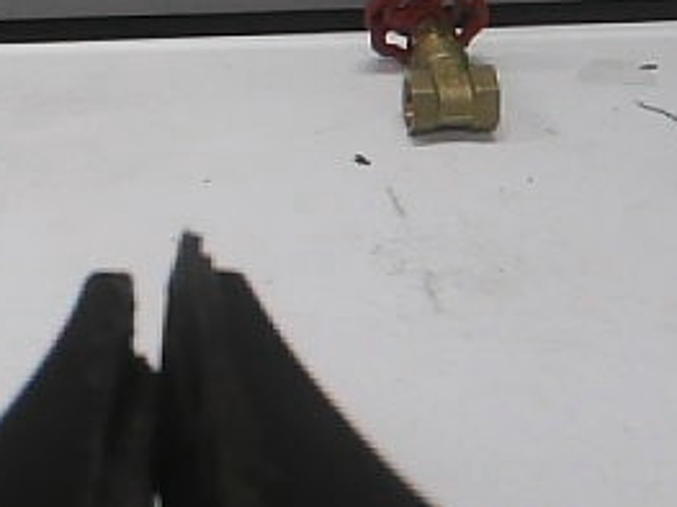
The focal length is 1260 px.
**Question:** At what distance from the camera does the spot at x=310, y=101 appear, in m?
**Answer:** Looks like 0.518 m.

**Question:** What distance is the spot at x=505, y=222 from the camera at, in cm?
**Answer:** 45.3 cm from the camera.

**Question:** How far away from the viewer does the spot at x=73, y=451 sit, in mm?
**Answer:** Estimated at 89 mm.

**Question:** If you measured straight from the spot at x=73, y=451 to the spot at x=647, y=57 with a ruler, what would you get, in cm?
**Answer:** About 50.6 cm apart.

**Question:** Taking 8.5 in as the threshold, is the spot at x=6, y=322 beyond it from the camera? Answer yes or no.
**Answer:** yes

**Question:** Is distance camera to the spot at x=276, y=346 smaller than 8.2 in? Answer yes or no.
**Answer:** yes

